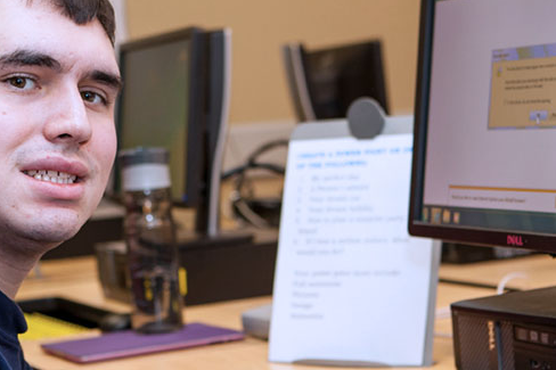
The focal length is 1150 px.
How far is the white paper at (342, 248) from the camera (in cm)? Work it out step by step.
Edges: (352, 138), (353, 364)
Actual size ~ 30.2 cm
Size in the image = sqrt((353 - 352)**2 + (364 - 138)**2) = 226 px
Distance = focal length * actual size / size in the image = 1150 * 30.2 / 226 = 153.7 cm
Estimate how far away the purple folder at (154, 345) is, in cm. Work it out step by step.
Edges: (50, 355), (229, 328)
Actual size ~ 26.5 cm
Size in the image = sqrt((229 - 50)**2 + (355 - 328)**2) = 181 px
Distance = focal length * actual size / size in the image = 1150 * 26.5 / 181 = 168.4 cm
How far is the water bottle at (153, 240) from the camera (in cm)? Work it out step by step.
Edges: (142, 147), (159, 333)
Actual size ~ 29.6 cm
Size in the image = sqrt((159 - 142)**2 + (333 - 147)**2) = 187 px
Distance = focal length * actual size / size in the image = 1150 * 29.6 / 187 = 182.0 cm
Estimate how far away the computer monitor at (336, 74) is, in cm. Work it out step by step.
Edges: (287, 84), (386, 71)
Actual size ~ 25.0 cm
Size in the image = sqrt((386 - 287)**2 + (84 - 71)**2) = 100 px
Distance = focal length * actual size / size in the image = 1150 * 25.0 / 100 = 287.5 cm
